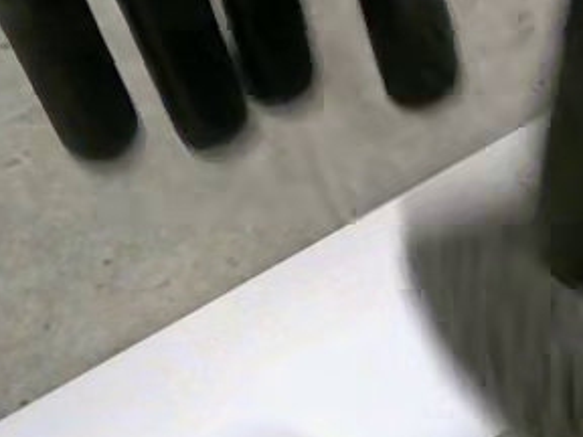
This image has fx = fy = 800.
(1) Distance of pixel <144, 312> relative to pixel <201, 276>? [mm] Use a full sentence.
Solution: Pixel <201, 276> and pixel <144, 312> are 40 millimeters apart.
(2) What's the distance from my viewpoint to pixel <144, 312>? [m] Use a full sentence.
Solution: The camera is separated from pixel <144, 312> by 0.474 meters.
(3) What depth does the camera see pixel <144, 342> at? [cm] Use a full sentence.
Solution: The z-distance from the camera to pixel <144, 342> is 46.2 centimeters.
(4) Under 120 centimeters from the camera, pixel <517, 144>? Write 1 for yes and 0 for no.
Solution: 1
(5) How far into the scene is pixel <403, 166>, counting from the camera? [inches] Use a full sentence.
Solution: The camera sees pixel <403, 166> at a depth of 22.0 inches.
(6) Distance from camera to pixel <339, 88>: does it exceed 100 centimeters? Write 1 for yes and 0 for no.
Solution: 0
